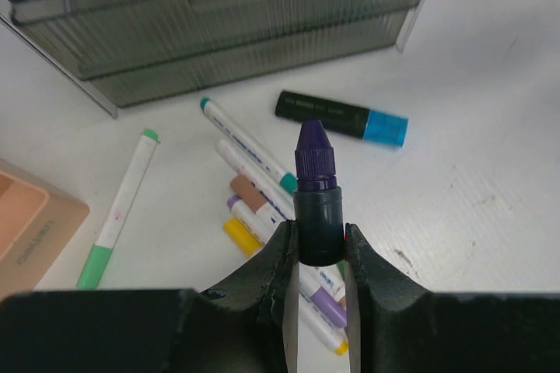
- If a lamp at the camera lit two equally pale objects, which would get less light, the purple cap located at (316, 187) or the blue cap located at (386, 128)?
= the blue cap
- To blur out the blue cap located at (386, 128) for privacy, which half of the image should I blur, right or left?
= right
